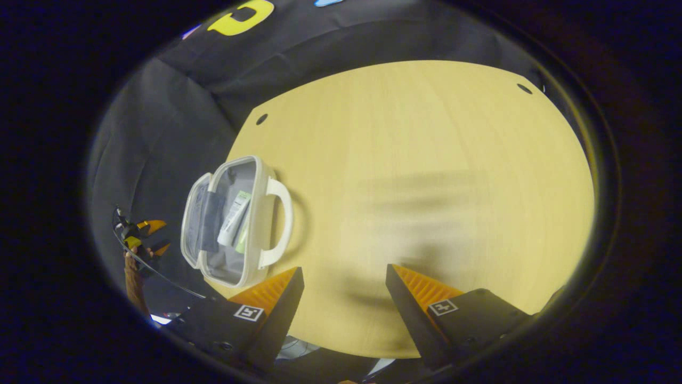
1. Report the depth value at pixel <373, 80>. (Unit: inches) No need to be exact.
~12 in
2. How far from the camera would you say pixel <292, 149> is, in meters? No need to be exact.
~0.33 m
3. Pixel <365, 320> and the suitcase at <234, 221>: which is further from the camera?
The suitcase at <234, 221>
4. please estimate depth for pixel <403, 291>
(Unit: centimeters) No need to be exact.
~10 cm
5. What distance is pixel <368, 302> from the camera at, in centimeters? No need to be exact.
~18 cm
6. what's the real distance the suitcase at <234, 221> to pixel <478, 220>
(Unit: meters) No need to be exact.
~0.43 m
